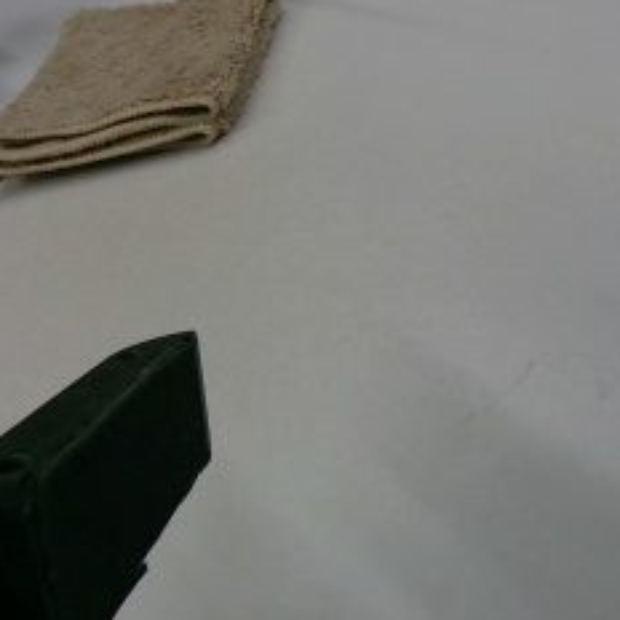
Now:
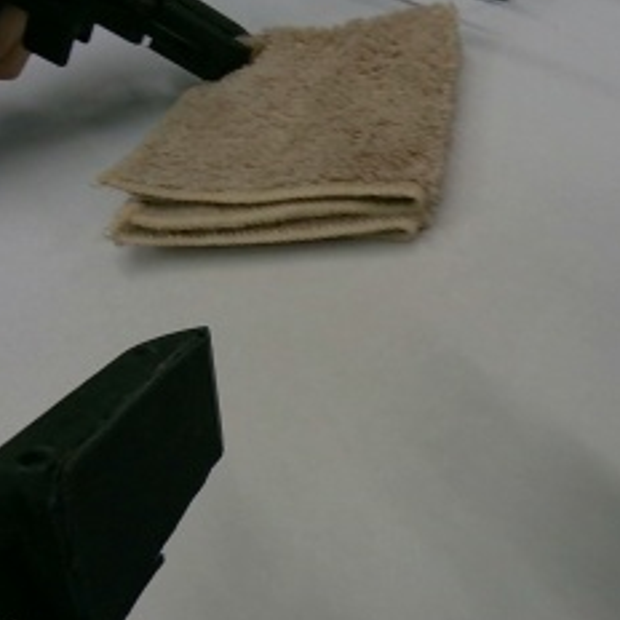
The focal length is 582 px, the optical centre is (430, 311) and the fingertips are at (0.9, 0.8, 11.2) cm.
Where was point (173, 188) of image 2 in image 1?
[27, 131]
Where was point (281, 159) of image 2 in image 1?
[113, 96]
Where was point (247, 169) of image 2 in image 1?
[86, 108]
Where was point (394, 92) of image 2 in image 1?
[211, 38]
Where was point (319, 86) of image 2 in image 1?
[154, 43]
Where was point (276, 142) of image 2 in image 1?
[113, 86]
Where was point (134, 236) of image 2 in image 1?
out of view
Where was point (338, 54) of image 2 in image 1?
[175, 19]
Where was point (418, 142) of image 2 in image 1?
[215, 66]
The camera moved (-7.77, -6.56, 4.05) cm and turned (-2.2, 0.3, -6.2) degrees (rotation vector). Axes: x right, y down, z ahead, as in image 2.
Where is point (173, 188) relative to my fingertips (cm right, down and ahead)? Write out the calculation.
Same point in image 1: (27, 131)
Lens distortion: small
Corrected for the turn = (27, 131) rotated by (2.2, -0.3, 6.2) degrees = (40, 62)
Parallax in x = 40 - 173 = -133 px
Pixels from centre = 40 - 430 = -390 px
Depth = (focal length × move right - pixels from centre × move ahead) / parallax = (582 × (-7.77) - (-390) × 4.05) / (-133) = (-4522.14 - (-1579.5)) / (-133) = -2942.64 / (-133) = 22.1 cm
Right of the camera = (x - centre x) × depth / focal length = (173 - 430) × 22.1 / 582 = -9.8 cm
Down from the camera = (y - centre y) × depth / focal length = (188 - 311) × 22.1 / 582 = -4.7 cm
Offset = (right, down, depth) - fingertips = (-9.8, -4.7, 22.1) - (0.9, 0.8, 11.2) = (-10.7, -5.5, 10.9) cm
Between the fingers? no
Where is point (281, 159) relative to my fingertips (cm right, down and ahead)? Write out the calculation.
Same point in image 1: (113, 96)
Lens distortion: small
Corrected for the turn = (113, 96) rotated by (2.2, -0.3, 6.2) degrees = (131, 36)
Parallax in x = 131 - 281 = -150 px
Pixels from centre = 131 - 430 = -299 px
Depth = (focal length × move right - pixels from centre × move ahead) / parallax = (582 × (-7.77) - (-299) × 4.05) / (-150) = (-4522.14 - (-1210.95)) / (-150) = -3311.19 / (-150) = 22.1 cm
Right of the camera = (x - centre x) × depth / focal length = (281 - 430) × 22.1 / 582 = -5.7 cm
Down from the camera = (y - centre y) × depth / focal length = (159 - 311) × 22.1 / 582 = -5.8 cm
Offset = (right, down, depth) - fingertips = (-5.7, -5.8, 22.1) - (0.9, 0.8, 11.2) = (-6.6, -6.6, 10.9) cm
Between the fingers? no
